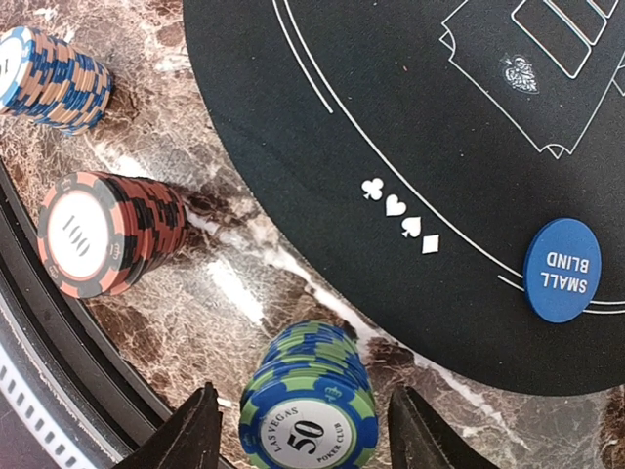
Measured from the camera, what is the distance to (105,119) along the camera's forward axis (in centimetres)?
14.1

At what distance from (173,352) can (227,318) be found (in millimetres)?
34

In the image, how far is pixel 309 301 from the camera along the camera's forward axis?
0.446 ft

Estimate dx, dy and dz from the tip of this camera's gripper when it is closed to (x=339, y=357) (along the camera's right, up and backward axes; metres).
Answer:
(0.011, 0.013, -0.008)

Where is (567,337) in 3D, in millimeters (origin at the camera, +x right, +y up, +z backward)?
(130, -51, -124)

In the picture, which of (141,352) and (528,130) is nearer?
(528,130)

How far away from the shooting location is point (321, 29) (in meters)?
0.13

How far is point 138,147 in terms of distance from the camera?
140mm

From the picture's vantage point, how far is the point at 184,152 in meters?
0.14

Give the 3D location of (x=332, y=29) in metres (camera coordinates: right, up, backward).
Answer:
(0.013, 0.091, -0.129)

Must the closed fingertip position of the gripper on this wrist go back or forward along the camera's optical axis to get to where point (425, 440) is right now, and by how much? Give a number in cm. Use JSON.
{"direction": "back", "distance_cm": 2.9}

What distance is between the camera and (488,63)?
0.12 meters

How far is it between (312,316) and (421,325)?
4.6 centimetres

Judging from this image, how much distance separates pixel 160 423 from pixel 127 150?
0.455 feet

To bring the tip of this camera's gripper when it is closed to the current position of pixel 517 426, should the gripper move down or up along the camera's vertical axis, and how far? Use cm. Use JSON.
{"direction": "down", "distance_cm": 4.7}

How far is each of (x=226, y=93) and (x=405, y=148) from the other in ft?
0.26

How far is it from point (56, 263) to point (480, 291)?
16.1cm

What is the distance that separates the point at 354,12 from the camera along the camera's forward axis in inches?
5.03

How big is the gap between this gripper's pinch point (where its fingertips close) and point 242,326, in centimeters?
5.4

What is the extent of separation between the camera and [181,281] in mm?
140

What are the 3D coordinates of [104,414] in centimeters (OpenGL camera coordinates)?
(-11.3, -10.2, -14.8)

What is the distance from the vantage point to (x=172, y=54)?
13.7 cm

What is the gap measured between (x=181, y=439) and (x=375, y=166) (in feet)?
0.38
